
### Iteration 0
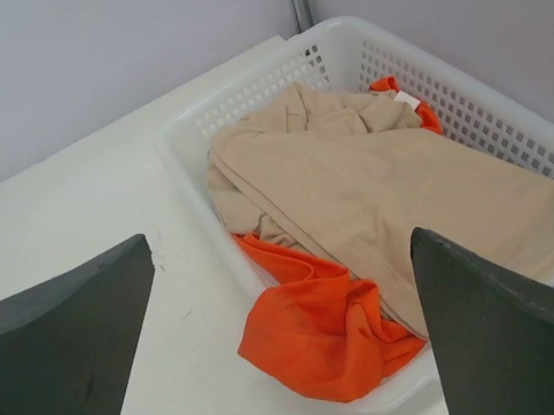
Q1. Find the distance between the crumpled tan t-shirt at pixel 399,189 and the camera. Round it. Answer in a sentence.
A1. The crumpled tan t-shirt at pixel 399,189 sits about 0.35 metres away.

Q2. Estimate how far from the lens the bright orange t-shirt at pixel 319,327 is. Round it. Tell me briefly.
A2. Approximately 0.31 metres.

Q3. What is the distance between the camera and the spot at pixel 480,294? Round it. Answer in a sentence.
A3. That's 0.10 metres.


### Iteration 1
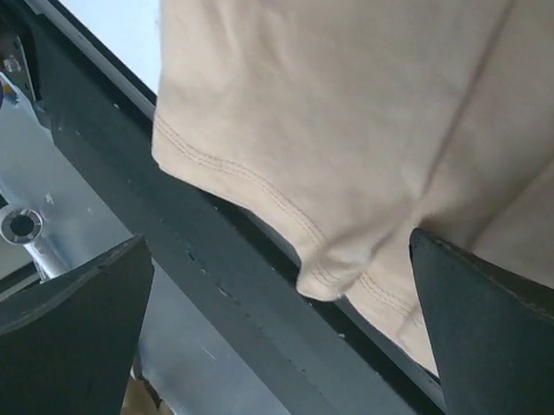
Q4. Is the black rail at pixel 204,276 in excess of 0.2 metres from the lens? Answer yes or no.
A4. Yes

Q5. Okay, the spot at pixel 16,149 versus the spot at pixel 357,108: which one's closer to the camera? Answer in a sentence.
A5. It looks like the spot at pixel 357,108 is nearer.

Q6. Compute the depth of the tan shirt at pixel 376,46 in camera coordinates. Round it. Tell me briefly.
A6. Close to 0.13 metres.

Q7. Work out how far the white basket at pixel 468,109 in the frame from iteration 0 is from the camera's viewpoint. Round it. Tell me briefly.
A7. 0.39 metres, roughly.

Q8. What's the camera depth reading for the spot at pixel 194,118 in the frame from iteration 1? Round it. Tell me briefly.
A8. Approximately 0.20 metres.

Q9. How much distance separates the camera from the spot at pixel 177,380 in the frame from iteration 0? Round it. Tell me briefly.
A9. 0.41 metres.

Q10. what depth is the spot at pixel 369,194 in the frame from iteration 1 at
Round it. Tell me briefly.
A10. 0.16 metres from the camera.

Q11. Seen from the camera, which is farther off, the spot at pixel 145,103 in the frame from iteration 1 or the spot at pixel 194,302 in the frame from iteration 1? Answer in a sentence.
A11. The spot at pixel 194,302 in the frame from iteration 1 lies farther out.

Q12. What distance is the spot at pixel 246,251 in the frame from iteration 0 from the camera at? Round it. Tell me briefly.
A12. Around 0.35 metres.

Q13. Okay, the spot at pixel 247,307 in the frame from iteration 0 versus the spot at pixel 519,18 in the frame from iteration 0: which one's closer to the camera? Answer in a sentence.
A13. It's the spot at pixel 519,18 in the frame from iteration 0.

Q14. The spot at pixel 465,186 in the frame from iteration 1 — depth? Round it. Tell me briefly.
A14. Depth: 0.13 metres.

